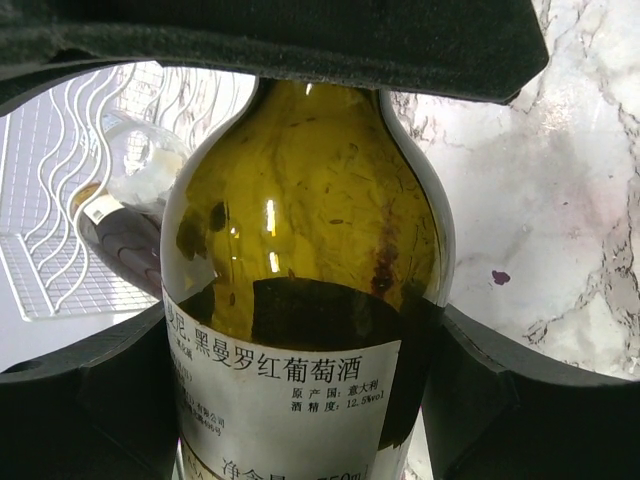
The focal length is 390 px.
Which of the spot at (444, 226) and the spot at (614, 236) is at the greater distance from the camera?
The spot at (614, 236)

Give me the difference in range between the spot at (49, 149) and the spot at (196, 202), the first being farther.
37.1 cm

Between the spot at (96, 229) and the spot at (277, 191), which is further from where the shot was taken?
The spot at (96, 229)

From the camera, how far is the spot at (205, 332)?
7.7 cm

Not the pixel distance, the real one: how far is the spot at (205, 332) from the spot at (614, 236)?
19.0 cm

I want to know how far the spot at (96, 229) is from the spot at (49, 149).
12.2 cm

